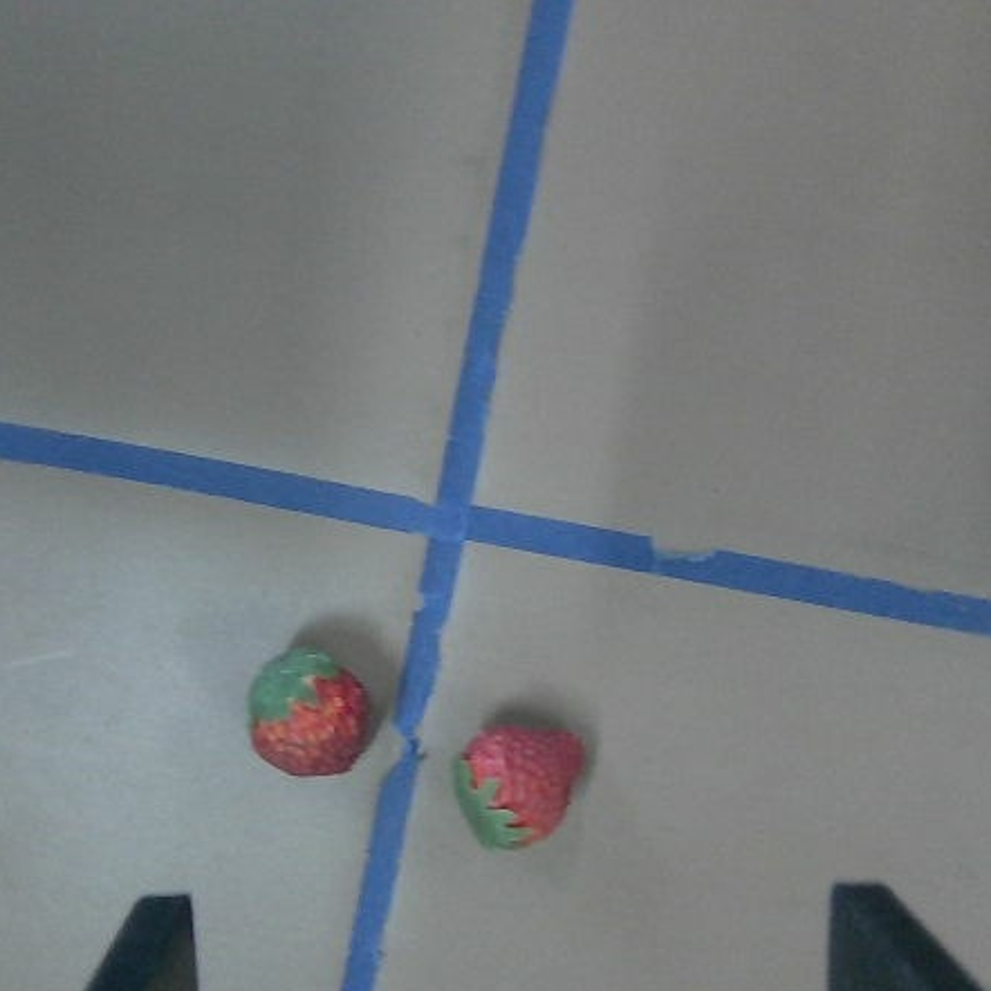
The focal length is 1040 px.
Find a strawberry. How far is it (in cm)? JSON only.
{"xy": [516, 772], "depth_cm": 26.3}
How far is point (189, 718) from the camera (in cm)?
29.4
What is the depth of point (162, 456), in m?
0.279
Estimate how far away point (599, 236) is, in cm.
26.0
